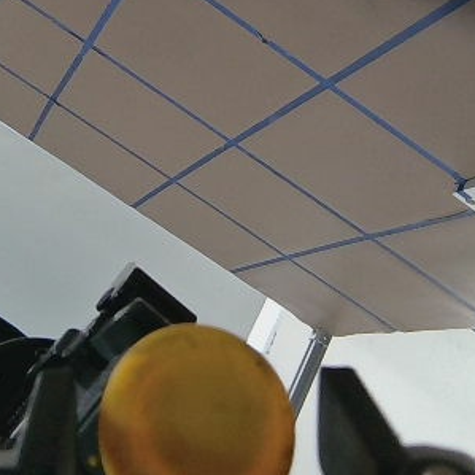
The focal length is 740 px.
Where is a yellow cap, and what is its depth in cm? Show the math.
Position in the image: (197, 421)
Edges: (99, 424), (293, 424)
Apparent size = 293 - 99 = 194 px
Physical size ≈ 3.7 cm
Distance from the camera = focal length × physical size / apparent size = 740 × 3.7 / 194 = 14.1 cm
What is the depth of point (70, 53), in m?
1.032
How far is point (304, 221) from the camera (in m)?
1.109
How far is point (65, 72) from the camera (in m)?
1.090
